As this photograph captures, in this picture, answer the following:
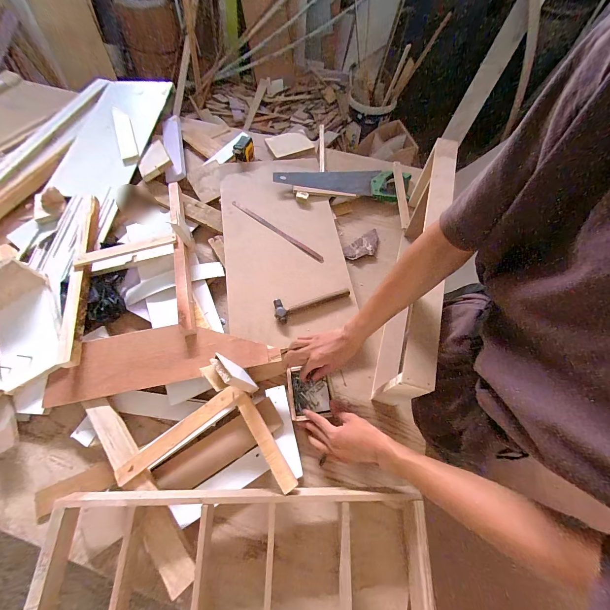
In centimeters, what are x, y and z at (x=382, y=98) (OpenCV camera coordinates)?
(53.1, -141.4, 187.8)

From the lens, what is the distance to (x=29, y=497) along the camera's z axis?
1.736ft

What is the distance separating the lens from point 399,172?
2.890ft

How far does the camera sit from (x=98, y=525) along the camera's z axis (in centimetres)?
50.1

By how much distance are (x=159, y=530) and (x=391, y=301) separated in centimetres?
56.4

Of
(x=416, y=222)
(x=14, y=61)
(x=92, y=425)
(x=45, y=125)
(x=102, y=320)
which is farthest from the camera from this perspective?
(x=14, y=61)

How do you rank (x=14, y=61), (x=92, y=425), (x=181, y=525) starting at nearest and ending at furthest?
(x=181, y=525) < (x=92, y=425) < (x=14, y=61)

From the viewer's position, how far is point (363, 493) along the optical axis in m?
0.484

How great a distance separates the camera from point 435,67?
1678mm

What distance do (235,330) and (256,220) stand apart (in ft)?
1.040

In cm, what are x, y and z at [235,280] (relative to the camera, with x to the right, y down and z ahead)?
(-17.1, -6.0, 67.9)

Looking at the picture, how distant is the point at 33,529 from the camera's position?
510 mm

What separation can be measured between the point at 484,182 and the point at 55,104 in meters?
1.569

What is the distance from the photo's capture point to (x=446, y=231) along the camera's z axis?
35.5 centimetres

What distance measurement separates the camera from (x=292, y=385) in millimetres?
583

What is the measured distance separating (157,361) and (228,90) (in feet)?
8.488

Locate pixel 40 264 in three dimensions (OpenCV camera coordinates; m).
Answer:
(-0.665, -0.102, 0.691)

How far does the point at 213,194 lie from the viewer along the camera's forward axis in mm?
811

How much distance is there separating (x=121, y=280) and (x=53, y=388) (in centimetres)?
27.1

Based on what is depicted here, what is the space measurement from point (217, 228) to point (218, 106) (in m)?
1.756

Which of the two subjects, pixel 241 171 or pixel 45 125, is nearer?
pixel 241 171

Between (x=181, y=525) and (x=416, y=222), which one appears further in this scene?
(x=416, y=222)

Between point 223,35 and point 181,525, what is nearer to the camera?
point 181,525
